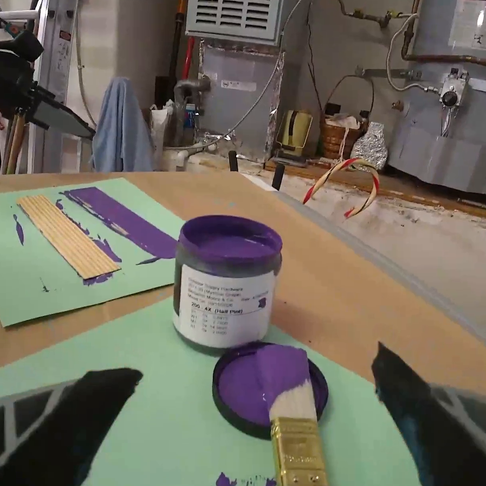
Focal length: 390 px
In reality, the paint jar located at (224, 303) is 6.6 cm wide.
